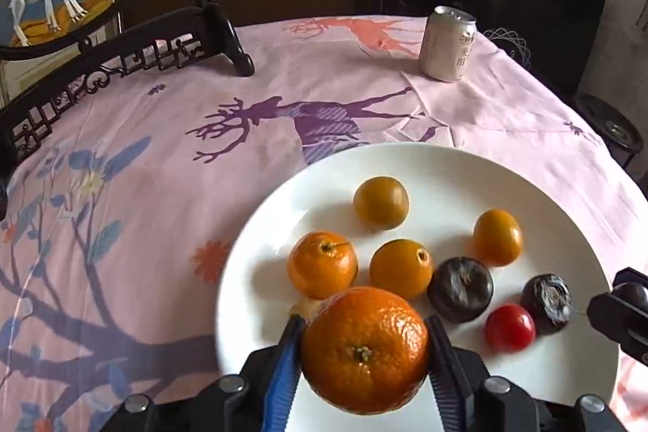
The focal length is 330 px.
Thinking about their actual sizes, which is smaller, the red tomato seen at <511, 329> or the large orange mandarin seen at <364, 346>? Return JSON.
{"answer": "red tomato"}
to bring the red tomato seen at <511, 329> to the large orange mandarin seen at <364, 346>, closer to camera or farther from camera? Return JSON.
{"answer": "closer"}
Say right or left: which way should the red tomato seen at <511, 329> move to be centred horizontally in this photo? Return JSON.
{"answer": "left"}
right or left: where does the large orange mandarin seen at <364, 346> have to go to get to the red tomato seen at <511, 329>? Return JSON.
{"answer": "right"}
